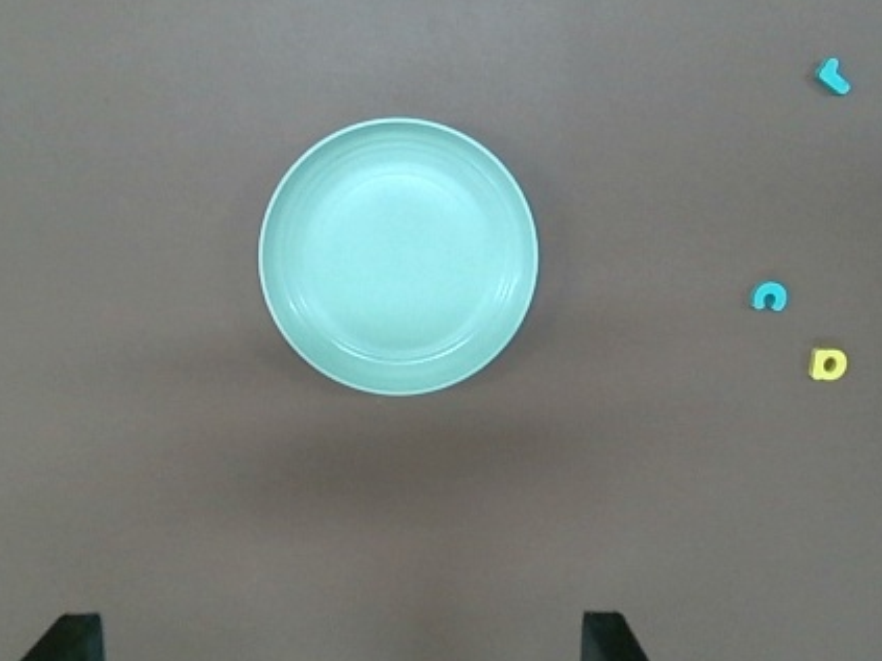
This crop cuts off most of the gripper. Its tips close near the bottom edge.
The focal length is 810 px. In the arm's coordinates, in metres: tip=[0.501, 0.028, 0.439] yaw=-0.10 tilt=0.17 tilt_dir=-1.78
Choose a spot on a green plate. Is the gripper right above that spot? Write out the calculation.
Green plate: pixel (397, 232)
Where the gripper would land: (391, 258)
Error right in the picture ~ 0.004 m
Error up in the picture ~ 0.019 m
Picture right, in the arm's axes = (cos(yaw), sin(yaw)) = (cos(-0.10), sin(-0.10)) = (0.995, -0.100)
Picture up, in the arm's axes = (-sin(yaw), cos(yaw)) = (0.100, 0.995)
Move = error right * picture right + error up * picture up = 0.004 * (0.995, -0.100) + 0.019 * (0.100, 0.995) = (0.006, 0.019) m
Target = tip + move = (0.501, 0.028) + (0.006, 0.019) = (0.507, 0.047) m
Length of the move = sqrt(0.006**2 + 0.019**2) = 0.01992 m
Lined up (within 0.02 m)? 0.01992 < 0.02, so yes
